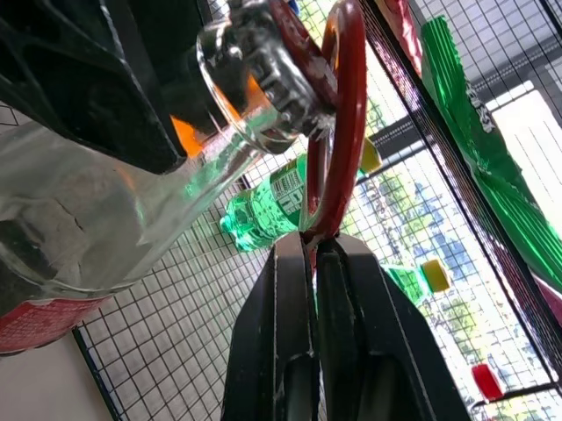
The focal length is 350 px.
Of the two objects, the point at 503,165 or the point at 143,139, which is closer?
the point at 143,139

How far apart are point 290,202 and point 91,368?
18.6 centimetres

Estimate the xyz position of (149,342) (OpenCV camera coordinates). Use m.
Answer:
(-0.079, 0.082, 0.210)

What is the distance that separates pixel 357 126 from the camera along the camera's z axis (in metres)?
0.067

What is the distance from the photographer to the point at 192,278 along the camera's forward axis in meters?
0.273

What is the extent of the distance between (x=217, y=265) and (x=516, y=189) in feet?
0.763

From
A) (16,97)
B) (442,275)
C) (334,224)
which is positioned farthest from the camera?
(442,275)

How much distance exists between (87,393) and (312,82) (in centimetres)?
18.3

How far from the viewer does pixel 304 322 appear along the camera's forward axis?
2.42 inches

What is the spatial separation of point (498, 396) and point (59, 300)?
34.8 centimetres

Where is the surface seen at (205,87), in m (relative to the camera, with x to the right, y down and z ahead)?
(-0.015, -0.025, 0.069)

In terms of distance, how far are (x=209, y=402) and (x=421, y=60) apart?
237 mm

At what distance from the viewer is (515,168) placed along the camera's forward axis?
166 mm

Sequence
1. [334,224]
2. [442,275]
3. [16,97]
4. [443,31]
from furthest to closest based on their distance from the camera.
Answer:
[442,275] > [443,31] > [334,224] > [16,97]

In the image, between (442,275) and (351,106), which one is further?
(442,275)

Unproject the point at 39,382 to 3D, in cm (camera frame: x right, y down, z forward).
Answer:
(-10.5, 7.6, 15.0)

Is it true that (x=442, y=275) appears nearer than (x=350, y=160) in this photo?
No

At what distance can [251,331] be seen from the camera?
0.062m

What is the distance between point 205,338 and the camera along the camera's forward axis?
0.252 metres

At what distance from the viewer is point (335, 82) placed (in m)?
0.066

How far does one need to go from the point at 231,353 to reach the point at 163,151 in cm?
3.8

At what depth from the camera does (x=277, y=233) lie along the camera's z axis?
1.076ft

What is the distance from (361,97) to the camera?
0.066 metres
